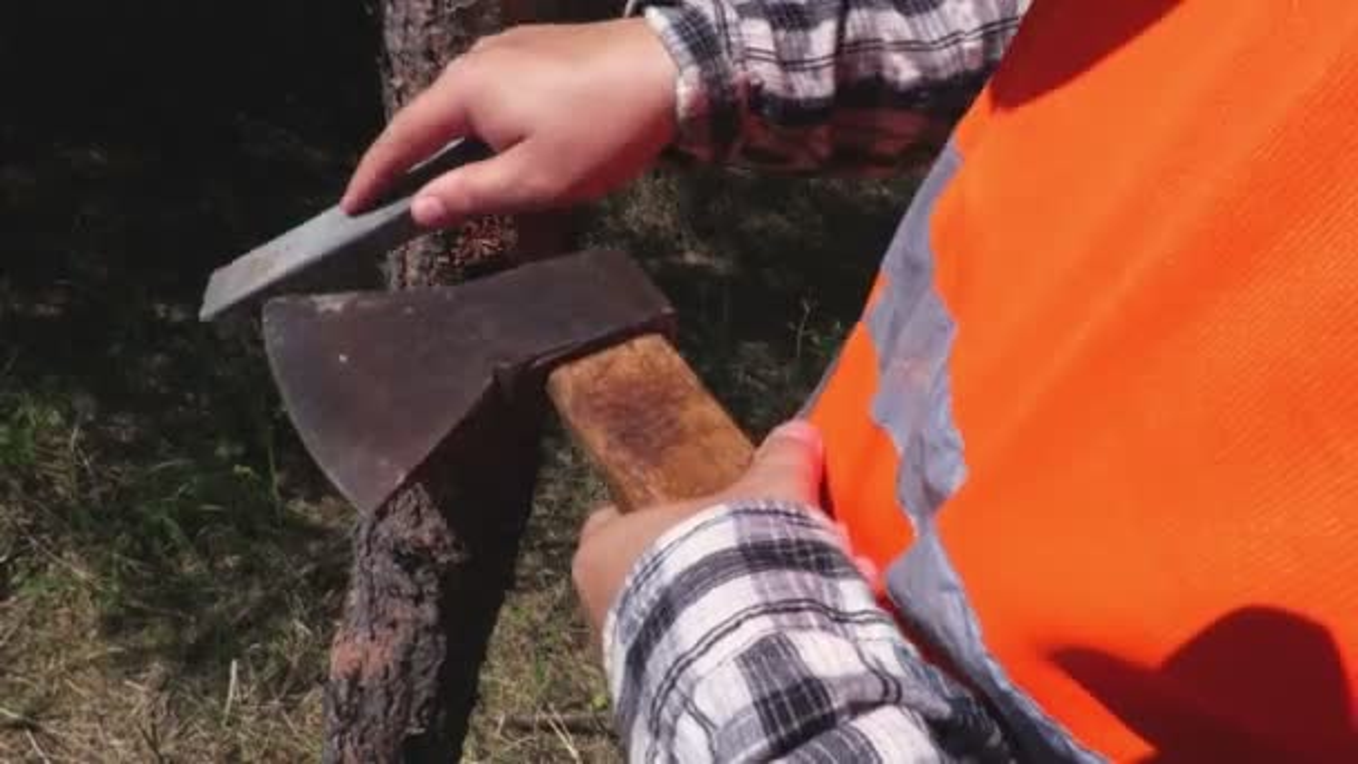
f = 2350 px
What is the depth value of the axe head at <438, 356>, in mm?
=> The camera is 941 millimetres from the axe head at <438, 356>.
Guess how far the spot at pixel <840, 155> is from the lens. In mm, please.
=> 908 millimetres from the camera.
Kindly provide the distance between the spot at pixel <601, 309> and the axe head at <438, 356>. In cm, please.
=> Straight line: 7.1 centimetres.
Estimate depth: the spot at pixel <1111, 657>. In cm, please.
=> Close to 70.3 centimetres.
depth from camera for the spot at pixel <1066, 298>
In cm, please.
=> It's about 73.1 centimetres away.
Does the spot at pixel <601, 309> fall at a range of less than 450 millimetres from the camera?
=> Nope
